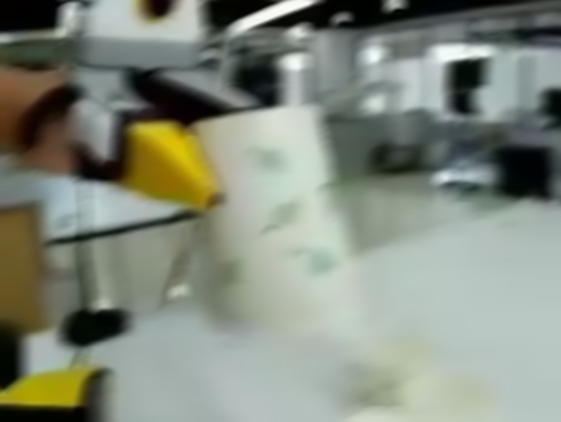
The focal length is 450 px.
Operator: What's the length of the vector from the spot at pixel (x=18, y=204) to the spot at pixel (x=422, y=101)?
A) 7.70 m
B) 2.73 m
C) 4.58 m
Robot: C) 4.58 m
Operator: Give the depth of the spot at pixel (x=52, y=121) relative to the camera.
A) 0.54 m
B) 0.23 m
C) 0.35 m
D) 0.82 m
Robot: B) 0.23 m
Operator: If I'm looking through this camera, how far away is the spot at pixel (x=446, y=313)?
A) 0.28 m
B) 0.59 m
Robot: B) 0.59 m
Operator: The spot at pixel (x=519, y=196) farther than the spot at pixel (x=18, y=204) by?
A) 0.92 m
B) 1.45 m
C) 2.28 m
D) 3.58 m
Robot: C) 2.28 m
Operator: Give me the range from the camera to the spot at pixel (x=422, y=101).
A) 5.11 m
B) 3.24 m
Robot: A) 5.11 m
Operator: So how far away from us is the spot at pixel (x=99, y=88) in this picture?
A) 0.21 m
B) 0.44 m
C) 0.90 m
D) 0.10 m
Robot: A) 0.21 m
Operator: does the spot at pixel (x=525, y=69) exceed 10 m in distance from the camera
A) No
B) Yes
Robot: A) No
